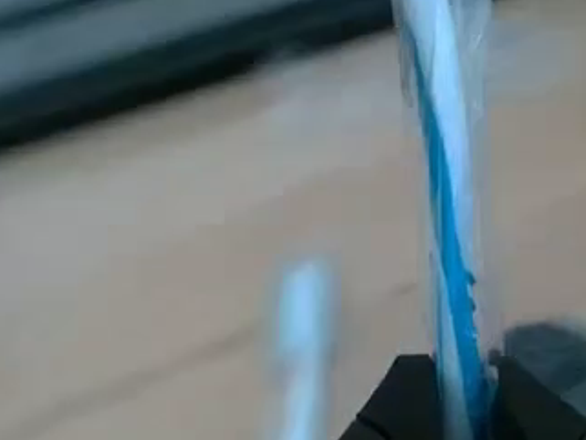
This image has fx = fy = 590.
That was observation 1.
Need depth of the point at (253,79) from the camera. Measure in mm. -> 293 mm
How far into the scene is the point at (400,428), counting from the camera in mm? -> 71 mm
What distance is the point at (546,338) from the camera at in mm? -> 209 mm
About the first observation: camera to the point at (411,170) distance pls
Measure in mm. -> 259 mm
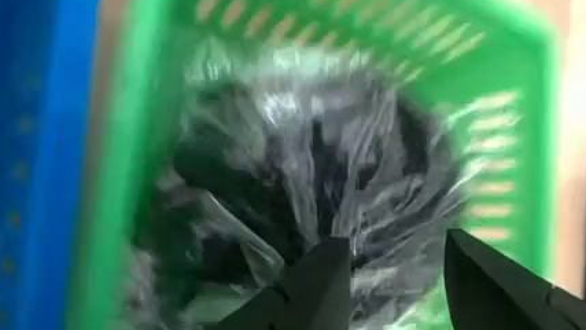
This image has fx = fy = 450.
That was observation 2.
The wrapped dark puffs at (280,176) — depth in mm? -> 105 mm
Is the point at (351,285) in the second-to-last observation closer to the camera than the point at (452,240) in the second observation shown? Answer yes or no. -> no
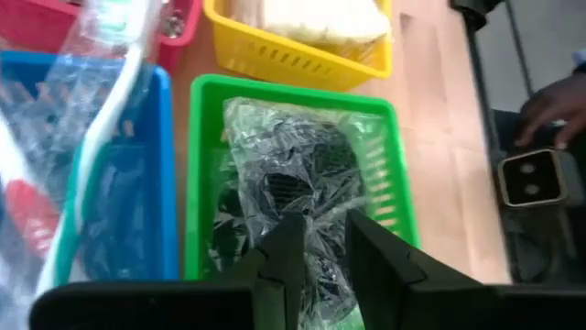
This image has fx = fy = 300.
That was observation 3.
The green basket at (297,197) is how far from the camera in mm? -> 152 mm
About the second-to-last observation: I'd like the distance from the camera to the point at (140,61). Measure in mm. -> 74 mm
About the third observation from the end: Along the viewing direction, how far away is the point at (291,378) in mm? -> 221 mm
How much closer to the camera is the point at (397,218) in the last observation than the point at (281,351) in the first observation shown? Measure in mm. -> 71 mm
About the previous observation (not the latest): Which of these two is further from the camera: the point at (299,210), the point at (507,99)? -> the point at (507,99)
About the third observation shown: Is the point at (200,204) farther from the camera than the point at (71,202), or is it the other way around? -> the point at (200,204)
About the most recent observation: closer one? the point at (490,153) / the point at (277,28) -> the point at (277,28)
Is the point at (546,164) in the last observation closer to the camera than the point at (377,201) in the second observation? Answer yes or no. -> no
